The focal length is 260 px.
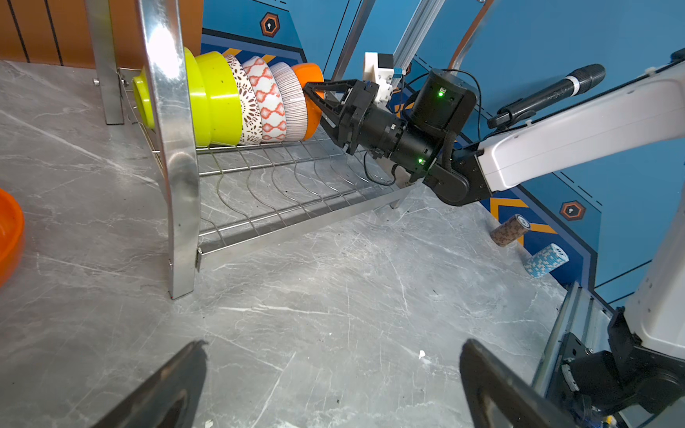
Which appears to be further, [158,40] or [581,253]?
[581,253]

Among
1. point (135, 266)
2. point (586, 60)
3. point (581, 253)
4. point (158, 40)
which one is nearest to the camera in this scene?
point (158, 40)

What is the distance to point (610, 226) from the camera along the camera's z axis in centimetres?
59.4

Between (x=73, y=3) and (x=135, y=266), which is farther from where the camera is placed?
(x=73, y=3)

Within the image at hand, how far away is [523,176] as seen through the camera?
315mm

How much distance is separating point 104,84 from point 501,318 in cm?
66.1

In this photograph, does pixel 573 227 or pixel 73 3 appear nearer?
pixel 73 3

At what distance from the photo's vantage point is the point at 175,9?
135 millimetres

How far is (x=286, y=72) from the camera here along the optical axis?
367 millimetres

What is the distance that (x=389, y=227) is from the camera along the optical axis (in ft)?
1.562

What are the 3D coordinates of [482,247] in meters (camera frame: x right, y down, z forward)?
(0.297, 0.065, 0.571)

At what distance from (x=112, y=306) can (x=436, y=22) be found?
92.5cm

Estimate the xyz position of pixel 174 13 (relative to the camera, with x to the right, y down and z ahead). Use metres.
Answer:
(-0.090, -0.101, 0.135)

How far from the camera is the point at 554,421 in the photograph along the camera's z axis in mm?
65

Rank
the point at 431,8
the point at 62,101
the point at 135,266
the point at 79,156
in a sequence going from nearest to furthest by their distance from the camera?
the point at 135,266
the point at 79,156
the point at 62,101
the point at 431,8

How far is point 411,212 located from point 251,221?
0.317 m

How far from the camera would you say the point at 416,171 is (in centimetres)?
37.6

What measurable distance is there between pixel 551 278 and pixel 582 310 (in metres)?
0.075

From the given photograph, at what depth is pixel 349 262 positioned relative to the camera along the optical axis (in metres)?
0.387

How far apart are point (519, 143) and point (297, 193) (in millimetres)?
304

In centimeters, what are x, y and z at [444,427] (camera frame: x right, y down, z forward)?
(11.3, 22.2, 30.3)

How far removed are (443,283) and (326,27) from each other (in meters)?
0.597

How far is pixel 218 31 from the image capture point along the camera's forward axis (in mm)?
491
